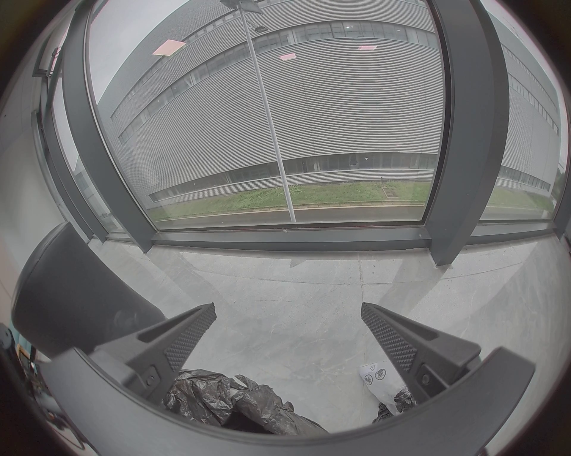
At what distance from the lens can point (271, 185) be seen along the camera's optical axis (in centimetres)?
49.9

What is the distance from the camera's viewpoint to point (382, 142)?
1.106ft

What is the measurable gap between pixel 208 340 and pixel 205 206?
1.674 feet

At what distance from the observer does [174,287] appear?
51.8 cm

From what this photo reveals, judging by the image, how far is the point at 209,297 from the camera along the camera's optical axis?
1.517 feet

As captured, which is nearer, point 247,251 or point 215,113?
point 215,113

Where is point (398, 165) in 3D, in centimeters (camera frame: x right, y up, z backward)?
(32.9, 18.3, -36.2)

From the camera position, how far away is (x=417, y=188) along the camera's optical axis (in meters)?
0.383

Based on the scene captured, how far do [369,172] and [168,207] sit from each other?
35.08 inches

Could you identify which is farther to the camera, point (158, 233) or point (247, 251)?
point (158, 233)

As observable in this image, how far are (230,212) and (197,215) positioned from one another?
0.195 metres

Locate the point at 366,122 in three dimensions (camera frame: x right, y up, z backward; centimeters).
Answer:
(20.9, 27.3, -31.7)

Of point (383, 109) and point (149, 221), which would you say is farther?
point (149, 221)

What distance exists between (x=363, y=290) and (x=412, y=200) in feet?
1.093

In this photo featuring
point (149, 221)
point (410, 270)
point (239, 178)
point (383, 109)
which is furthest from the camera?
point (149, 221)

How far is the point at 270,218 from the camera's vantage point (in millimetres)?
583

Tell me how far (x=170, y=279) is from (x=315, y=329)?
614mm

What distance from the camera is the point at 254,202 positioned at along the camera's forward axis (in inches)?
21.88

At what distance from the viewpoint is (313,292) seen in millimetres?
412

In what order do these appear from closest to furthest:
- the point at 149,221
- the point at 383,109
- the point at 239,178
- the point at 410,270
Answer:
the point at 383,109
the point at 410,270
the point at 239,178
the point at 149,221

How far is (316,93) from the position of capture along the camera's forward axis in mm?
299

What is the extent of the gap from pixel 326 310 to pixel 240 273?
31.0cm

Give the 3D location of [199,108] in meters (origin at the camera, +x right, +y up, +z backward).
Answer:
(-0.262, 0.368, -0.359)
